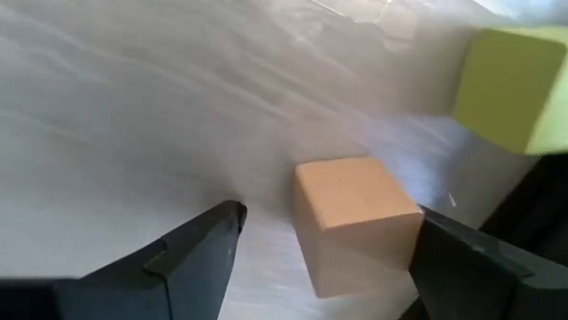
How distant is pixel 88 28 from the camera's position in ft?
0.26

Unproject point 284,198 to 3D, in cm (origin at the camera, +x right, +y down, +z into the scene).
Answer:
(0.0, 1.4, 11.3)

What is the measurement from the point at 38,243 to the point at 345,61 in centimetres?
11.8

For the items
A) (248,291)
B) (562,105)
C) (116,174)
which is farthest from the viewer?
(248,291)

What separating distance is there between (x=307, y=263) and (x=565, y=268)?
6.3 cm

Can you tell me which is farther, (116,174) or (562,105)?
(116,174)

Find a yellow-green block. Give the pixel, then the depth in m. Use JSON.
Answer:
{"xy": [524, 88], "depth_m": 0.079}

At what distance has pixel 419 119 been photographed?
0.10 m

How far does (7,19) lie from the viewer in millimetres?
75

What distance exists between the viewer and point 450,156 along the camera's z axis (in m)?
0.11

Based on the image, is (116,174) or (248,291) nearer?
(116,174)

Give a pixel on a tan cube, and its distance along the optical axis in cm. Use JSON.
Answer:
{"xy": [355, 223], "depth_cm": 8.1}

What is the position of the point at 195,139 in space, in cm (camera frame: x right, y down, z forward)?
(-2.7, -0.6, 9.7)

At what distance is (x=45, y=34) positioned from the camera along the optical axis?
0.255ft

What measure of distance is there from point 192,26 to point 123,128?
0.04m

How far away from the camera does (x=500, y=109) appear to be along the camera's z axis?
8.6cm

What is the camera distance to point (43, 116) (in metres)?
0.09

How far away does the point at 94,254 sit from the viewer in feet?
0.37

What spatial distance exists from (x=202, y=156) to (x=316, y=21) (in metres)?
0.05
